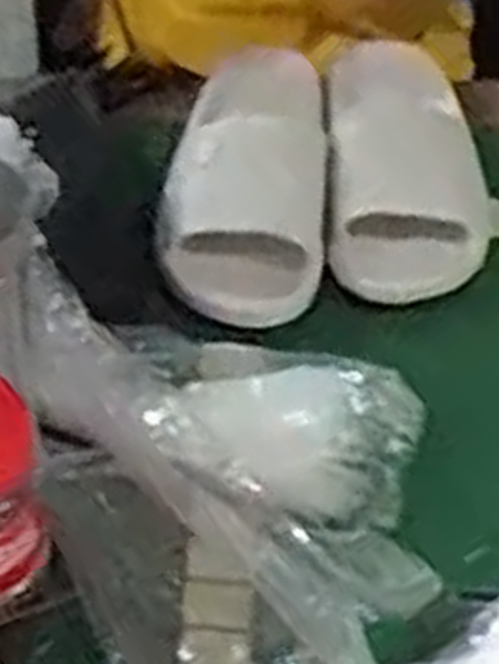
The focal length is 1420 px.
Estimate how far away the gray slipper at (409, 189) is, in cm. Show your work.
Opposite edges: (403, 43), (404, 307)
Real span parallel to the image plane ≈ 18.8 cm
Span in the image = √((404 − 403)² + (307 − 43)²) = 264 px
Distance from the camera = focal length × real span / span in the image = 1420 × 18.8 / 264 = 101.1 cm
